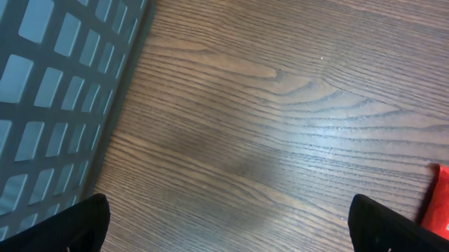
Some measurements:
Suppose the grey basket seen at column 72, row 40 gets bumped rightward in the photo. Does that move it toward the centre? Yes.
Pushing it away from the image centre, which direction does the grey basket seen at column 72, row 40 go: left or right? Left.
